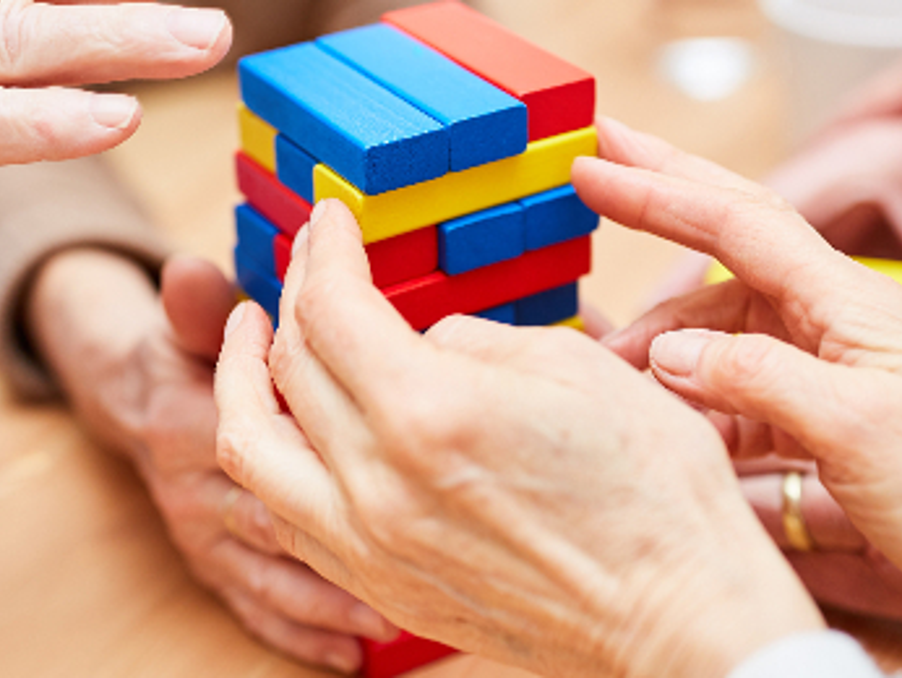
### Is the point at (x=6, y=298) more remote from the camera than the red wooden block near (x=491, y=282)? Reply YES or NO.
YES.

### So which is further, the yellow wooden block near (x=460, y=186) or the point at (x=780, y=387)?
yellow wooden block near (x=460, y=186)

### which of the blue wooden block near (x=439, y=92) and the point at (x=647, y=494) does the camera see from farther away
blue wooden block near (x=439, y=92)

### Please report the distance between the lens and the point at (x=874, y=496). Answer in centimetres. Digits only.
30.8

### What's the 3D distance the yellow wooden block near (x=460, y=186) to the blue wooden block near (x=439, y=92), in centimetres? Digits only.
2.3

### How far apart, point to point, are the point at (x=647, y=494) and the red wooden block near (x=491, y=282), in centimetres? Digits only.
9.6

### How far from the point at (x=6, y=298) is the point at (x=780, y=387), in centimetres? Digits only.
27.2

